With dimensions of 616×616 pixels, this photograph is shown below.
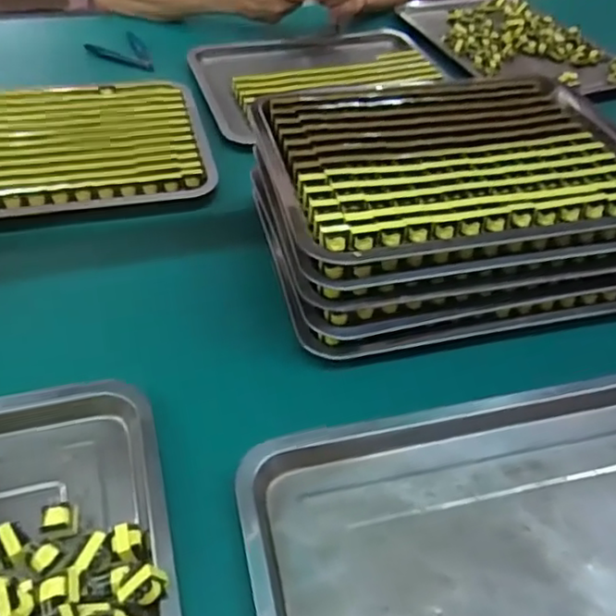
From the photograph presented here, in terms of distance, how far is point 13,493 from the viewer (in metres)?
0.464

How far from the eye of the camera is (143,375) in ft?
2.569

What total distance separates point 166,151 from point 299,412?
0.371 metres

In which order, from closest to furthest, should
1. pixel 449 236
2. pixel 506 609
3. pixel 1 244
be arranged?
pixel 506 609
pixel 449 236
pixel 1 244

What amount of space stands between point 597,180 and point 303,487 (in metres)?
0.401

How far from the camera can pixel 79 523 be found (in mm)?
445

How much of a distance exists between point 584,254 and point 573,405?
0.496 feet

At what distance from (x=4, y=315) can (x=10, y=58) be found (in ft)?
1.819

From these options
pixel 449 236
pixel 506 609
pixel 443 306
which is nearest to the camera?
pixel 506 609

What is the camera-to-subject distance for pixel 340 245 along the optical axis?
509 mm

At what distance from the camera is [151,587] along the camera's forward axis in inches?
15.31

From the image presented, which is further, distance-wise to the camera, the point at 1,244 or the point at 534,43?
the point at 534,43

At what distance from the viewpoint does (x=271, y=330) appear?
2.612 ft

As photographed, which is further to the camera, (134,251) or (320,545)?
(134,251)

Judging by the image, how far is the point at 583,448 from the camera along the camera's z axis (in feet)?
1.716

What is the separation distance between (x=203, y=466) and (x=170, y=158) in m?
0.387

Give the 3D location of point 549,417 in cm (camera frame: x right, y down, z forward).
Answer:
(20.9, 9.4, 53.9)

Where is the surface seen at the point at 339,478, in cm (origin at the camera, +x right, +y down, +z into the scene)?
(2.5, 13.2, 49.2)

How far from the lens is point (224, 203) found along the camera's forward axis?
2.486 ft

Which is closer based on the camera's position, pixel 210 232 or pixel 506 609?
pixel 506 609

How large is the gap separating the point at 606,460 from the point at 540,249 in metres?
0.192

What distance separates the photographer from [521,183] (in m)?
0.579

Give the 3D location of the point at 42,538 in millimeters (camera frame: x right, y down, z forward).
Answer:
(-176, 152, 424)
